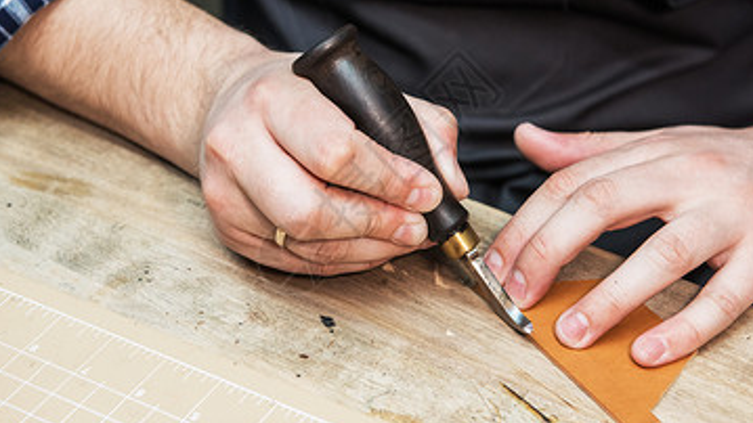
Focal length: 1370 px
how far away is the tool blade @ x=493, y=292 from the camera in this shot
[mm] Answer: Maybe 584 mm.
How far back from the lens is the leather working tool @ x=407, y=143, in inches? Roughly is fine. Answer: I'd say 22 in.
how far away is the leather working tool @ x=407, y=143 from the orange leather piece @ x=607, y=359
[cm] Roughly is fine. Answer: Close to 12 cm.
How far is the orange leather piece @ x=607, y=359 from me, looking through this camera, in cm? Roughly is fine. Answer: Approximately 57 cm.
